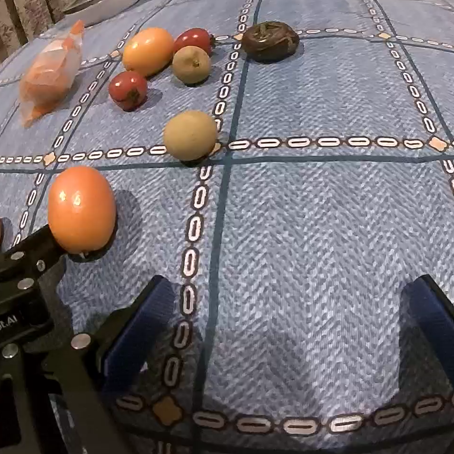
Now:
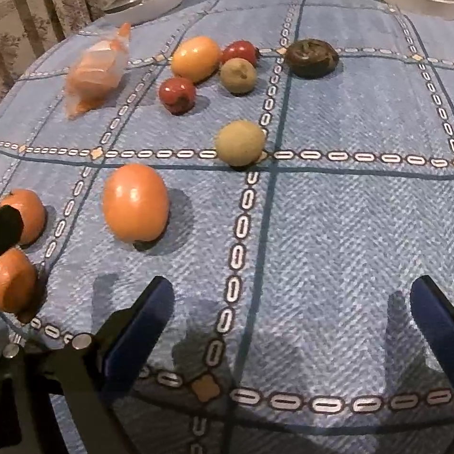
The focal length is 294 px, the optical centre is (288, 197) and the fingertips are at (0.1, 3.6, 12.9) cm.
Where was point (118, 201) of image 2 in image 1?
[61, 208]
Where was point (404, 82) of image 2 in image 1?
[371, 61]
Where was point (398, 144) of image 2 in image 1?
[366, 126]
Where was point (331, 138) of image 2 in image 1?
[291, 124]
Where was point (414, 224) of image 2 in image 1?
[388, 214]
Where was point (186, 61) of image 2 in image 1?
[136, 54]
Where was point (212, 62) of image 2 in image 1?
[164, 53]
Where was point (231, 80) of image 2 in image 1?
[184, 69]
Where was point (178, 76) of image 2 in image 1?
[129, 70]
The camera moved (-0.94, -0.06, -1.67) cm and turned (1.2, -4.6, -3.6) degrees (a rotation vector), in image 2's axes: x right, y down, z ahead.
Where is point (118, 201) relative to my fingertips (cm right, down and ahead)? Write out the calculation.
In image 1: (61, 208)
Lens distortion: too large to triangulate
Depth ~ 12.3 cm
Right of the camera ~ -8.1 cm
Down from the camera ~ 0.2 cm
Offset = (right, down, depth) - fingertips = (-8.1, 0.2, 12.3) - (0.1, 3.6, 12.9) = (-8.2, -3.4, -0.6) cm
Between the fingers? no
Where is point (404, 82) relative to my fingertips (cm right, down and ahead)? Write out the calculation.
In image 1: (371, 61)
Lens distortion: large, but it has little effect on this depth
Without the rotation = (371, 61) rotated by (-1.2, 4.6, 3.6) degrees = (405, 71)
Parallax in y = 71 - 82 = -11 px
Pixels from centre = 71 - 197 = -126 px
Depth = (focal length * move down - pixels from centre * move ahead) / parallax = (294 * (-0.06) - (-126) * (-1.67)) / (-11) = (-17.64 - 210.42) / (-11) = -228.06 / (-11) = 20.7 cm
Right of the camera ~ 9.3 cm
Down from the camera ~ -9.1 cm
Offset = (right, down, depth) - fingertips = (9.3, -9.1, 20.7) - (0.1, 3.6, 12.9) = (9.2, -12.7, 7.8) cm
Between the fingers? no
